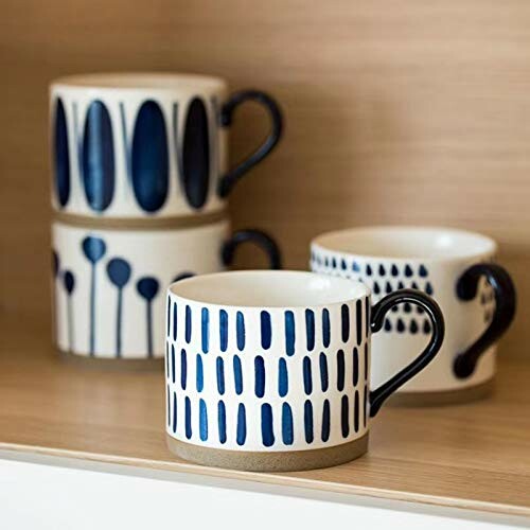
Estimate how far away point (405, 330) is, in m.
0.89
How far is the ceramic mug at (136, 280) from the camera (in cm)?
95.3
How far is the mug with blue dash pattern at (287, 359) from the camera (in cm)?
79.2
